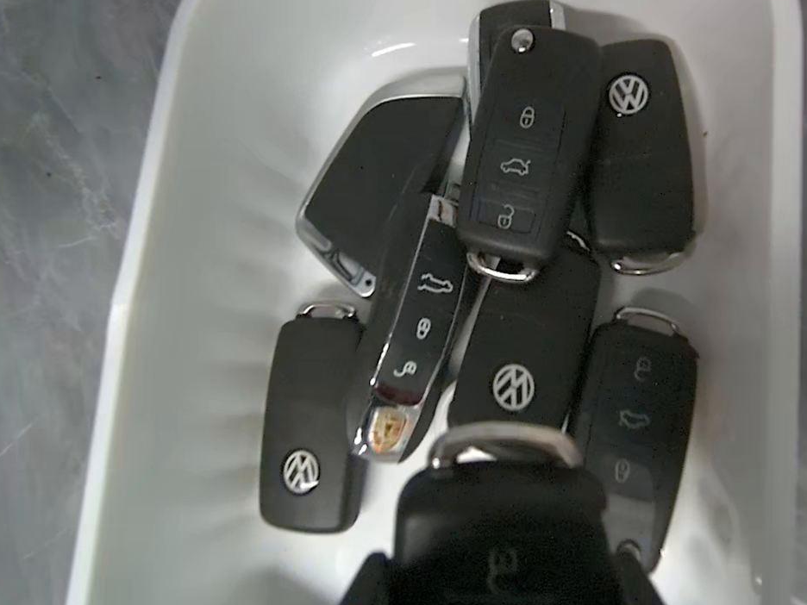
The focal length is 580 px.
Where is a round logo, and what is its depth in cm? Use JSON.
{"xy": [513, 382], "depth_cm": 16.8}
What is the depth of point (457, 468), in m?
0.080
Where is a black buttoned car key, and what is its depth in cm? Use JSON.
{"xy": [640, 173], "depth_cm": 17.6}
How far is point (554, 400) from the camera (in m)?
0.166
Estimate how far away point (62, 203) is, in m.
0.244
